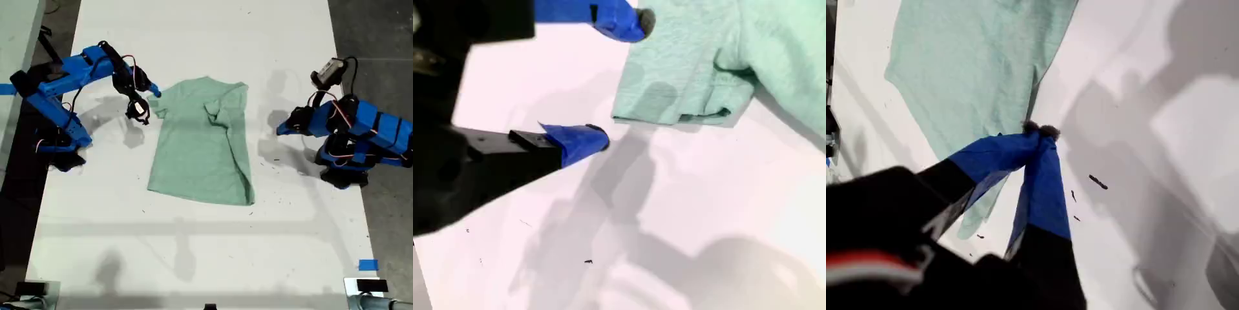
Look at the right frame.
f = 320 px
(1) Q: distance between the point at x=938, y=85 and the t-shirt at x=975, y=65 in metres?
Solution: Around 0.068 m.
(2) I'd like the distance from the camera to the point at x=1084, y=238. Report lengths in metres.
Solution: The camera is 0.238 m from the point at x=1084, y=238.
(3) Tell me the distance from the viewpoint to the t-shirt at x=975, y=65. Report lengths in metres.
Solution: Close to 0.290 m.
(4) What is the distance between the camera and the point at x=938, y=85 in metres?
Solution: 0.337 m, roughly.
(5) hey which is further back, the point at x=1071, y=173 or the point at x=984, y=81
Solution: The point at x=984, y=81.
